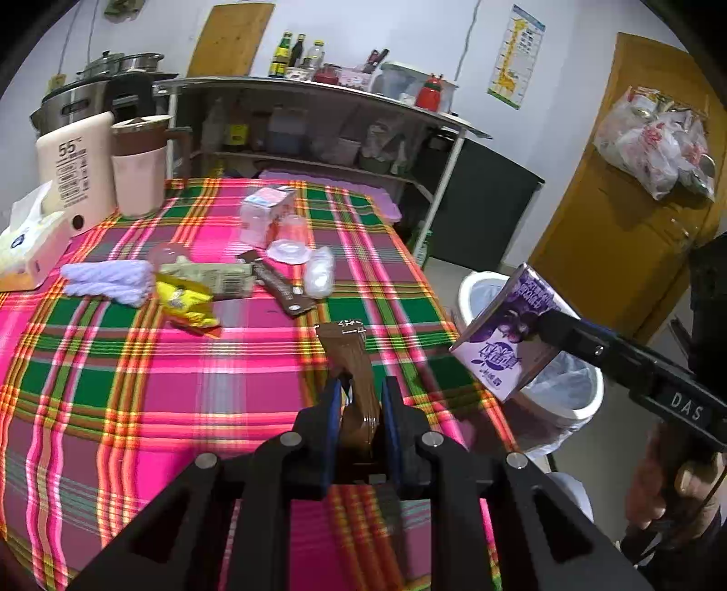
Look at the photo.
### How far into the scene is the spot at pixel (x=450, y=213), counting from the camera in centimetres? Digits only.
130.0

### The spot at pixel (x=306, y=506) — depth in centimetres? Digits only.
12.4

### Estimate the distance that separates the spot at pixel (x=525, y=346) and the spot at pixel (x=328, y=387). Give it in centimetres. Digits only.
11.1

